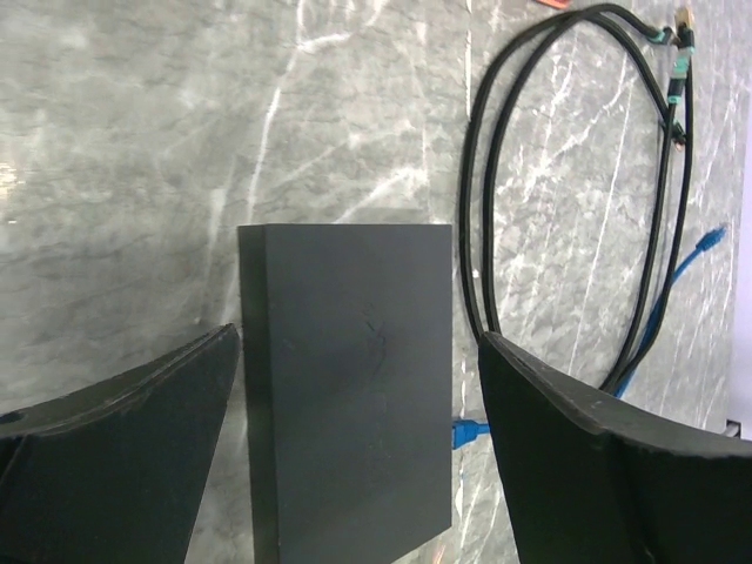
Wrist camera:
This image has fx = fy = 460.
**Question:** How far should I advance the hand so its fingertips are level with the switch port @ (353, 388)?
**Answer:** 7 mm

